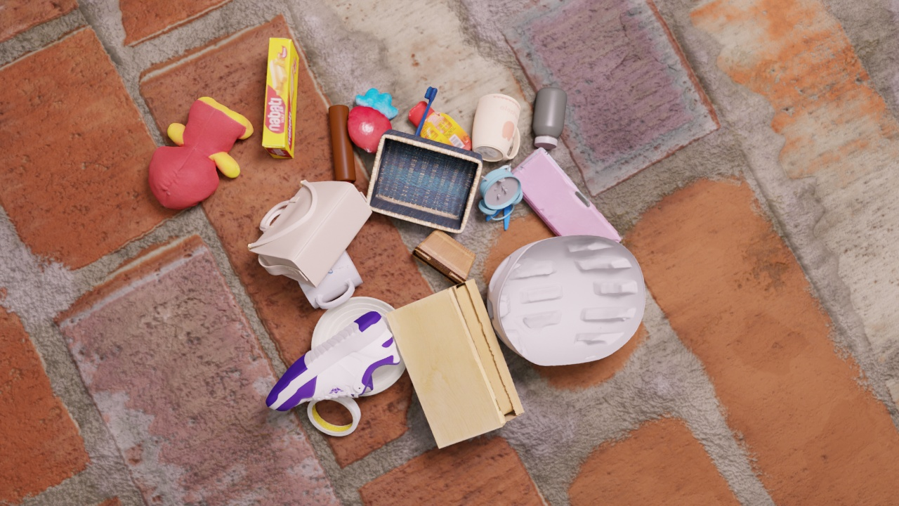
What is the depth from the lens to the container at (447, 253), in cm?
119.7
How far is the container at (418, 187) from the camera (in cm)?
117.5
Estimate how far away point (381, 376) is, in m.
1.140
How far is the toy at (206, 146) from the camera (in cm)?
116.5
